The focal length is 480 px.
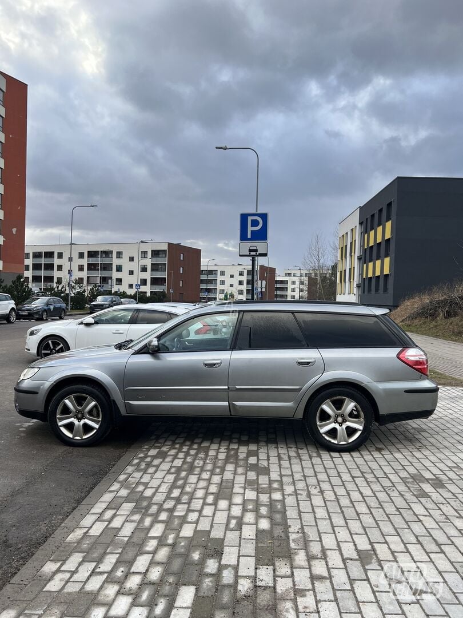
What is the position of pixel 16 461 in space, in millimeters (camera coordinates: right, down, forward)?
(-2196, 1558, 4895)

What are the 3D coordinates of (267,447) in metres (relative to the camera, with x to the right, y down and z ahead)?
(0.39, 1.53, 5.27)

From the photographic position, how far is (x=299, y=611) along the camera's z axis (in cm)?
252

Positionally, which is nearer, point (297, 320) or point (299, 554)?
point (299, 554)

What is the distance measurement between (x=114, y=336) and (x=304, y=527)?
755 cm

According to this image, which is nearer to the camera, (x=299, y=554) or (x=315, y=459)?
(x=299, y=554)

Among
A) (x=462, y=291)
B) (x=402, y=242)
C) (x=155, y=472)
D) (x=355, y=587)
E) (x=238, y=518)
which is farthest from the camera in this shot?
(x=402, y=242)

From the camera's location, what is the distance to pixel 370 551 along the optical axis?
311 centimetres

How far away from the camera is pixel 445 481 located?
14.3 ft

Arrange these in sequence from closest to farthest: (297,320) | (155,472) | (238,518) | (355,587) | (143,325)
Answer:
(355,587) < (238,518) < (155,472) < (297,320) < (143,325)

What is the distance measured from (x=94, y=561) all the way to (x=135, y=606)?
1.81 feet

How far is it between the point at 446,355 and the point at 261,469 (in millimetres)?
12260

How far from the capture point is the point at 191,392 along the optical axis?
5.17 m

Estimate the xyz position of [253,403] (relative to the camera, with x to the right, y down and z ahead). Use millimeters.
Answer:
(236, 1008, 5129)

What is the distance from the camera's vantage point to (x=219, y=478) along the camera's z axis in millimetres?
4359

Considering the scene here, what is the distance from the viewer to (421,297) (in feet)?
91.5

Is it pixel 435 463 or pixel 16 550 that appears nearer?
pixel 16 550

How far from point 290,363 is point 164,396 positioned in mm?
1412

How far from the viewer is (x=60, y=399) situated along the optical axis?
17.3ft

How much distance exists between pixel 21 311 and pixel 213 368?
28.6 metres

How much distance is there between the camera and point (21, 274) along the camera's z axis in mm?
43562

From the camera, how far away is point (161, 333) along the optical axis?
546 centimetres

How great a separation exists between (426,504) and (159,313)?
7486 millimetres
